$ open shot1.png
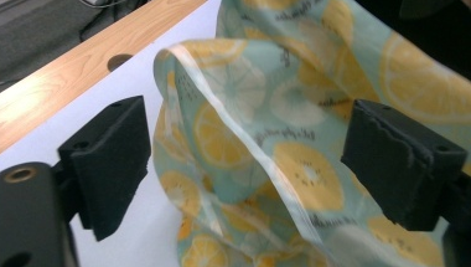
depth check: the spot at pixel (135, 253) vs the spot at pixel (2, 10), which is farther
spot at pixel (2, 10)
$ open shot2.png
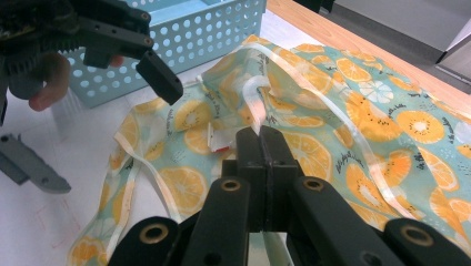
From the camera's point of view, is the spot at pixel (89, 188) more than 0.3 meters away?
no
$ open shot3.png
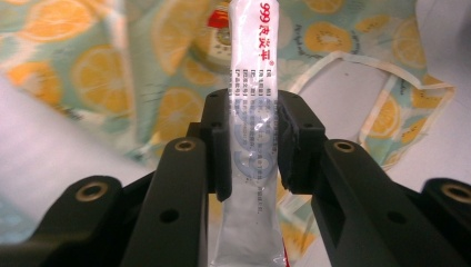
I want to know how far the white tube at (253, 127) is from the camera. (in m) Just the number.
0.092
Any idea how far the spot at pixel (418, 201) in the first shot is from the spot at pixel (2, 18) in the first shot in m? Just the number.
1.797
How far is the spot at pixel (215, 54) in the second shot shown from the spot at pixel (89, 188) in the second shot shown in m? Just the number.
0.235
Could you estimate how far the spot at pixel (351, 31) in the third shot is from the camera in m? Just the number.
0.242
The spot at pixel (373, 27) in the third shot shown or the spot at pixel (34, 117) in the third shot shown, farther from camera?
spot at pixel (373, 27) in the third shot shown
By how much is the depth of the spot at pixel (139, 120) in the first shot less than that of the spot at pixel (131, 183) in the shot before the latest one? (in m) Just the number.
0.142
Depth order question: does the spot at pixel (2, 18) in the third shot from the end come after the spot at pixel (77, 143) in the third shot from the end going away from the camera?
yes
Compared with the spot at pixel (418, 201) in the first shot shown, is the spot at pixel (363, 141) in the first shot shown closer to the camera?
no
